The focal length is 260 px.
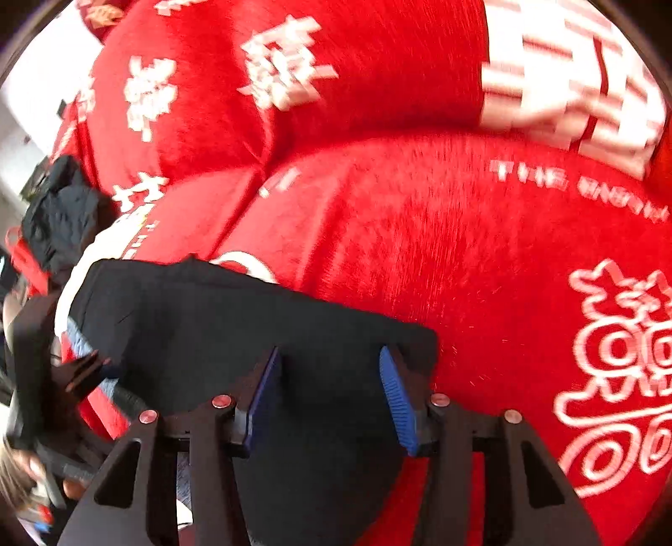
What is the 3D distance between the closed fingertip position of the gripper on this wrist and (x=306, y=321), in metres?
0.028

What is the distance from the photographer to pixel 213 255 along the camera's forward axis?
1.016 feet

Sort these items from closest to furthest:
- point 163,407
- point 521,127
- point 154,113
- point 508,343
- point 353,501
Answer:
point 353,501 → point 508,343 → point 163,407 → point 521,127 → point 154,113

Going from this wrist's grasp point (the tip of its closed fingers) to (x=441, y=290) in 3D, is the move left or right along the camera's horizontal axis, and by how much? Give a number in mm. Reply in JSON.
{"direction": "right", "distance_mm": 73}

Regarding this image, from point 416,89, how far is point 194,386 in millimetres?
370

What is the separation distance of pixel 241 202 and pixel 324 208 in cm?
18.6

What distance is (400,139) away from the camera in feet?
0.967

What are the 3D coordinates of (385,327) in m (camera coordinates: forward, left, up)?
(0.133, -0.029, -0.022)

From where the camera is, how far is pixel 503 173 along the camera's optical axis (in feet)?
0.672

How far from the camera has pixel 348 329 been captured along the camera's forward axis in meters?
0.137

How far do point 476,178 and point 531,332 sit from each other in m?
0.164

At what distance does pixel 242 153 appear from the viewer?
39.6cm

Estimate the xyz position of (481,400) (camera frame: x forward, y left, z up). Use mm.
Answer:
(115, -84, -64)

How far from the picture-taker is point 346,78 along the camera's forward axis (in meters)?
0.243

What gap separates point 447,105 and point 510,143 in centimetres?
9.3

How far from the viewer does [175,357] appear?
169 millimetres

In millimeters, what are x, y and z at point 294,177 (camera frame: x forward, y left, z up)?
(331, 49, 150)

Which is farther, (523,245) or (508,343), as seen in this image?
(523,245)

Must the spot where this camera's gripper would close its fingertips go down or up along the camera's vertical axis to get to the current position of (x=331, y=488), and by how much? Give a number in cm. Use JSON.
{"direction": "down", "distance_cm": 6.5}

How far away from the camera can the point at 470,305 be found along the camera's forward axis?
0.487ft

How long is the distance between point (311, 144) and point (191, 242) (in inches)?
9.09

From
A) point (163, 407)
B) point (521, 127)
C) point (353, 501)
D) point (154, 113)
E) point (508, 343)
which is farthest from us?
point (154, 113)

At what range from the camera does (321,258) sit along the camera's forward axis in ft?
0.690

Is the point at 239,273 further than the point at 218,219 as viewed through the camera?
No

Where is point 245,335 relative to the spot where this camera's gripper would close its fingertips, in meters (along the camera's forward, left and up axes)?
(0.026, 0.055, 0.005)

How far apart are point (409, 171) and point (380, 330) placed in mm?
193

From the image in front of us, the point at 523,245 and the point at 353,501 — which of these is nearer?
the point at 353,501
